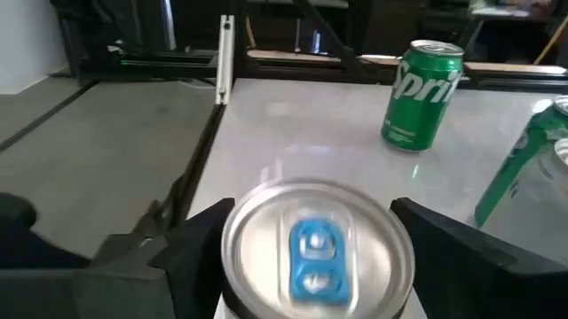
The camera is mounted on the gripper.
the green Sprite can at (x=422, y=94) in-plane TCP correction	right by 13.3 cm and up by 1.3 cm
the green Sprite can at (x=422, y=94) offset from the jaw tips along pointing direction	21.8 cm
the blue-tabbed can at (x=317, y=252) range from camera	7.7 cm
